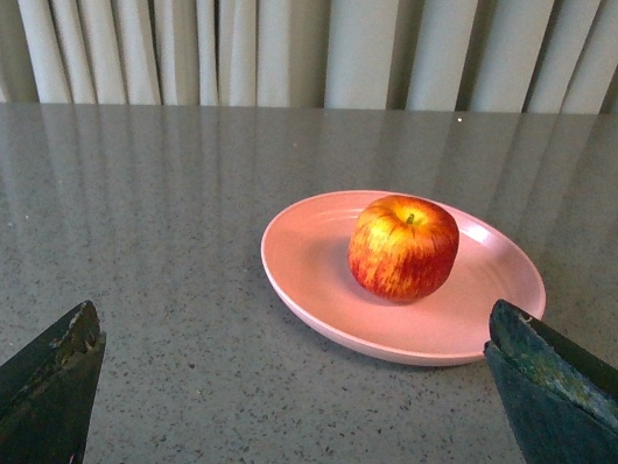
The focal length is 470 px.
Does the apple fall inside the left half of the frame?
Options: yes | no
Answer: no
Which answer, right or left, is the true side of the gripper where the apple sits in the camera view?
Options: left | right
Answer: right
